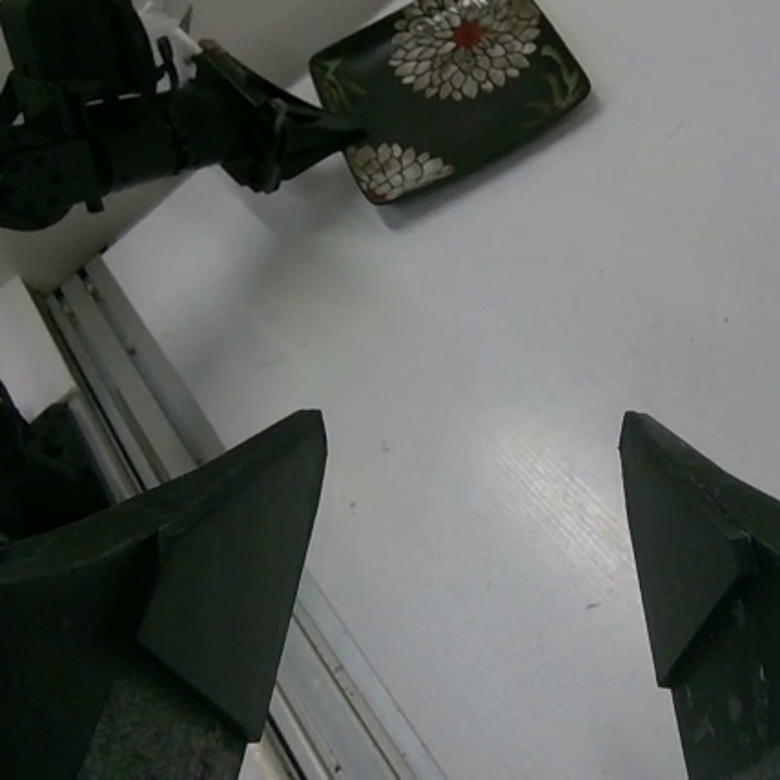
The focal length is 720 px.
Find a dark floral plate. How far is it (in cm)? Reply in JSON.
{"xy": [451, 82], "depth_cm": 57.1}
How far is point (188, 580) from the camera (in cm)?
8.6
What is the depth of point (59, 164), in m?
0.406
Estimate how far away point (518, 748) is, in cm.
34.3
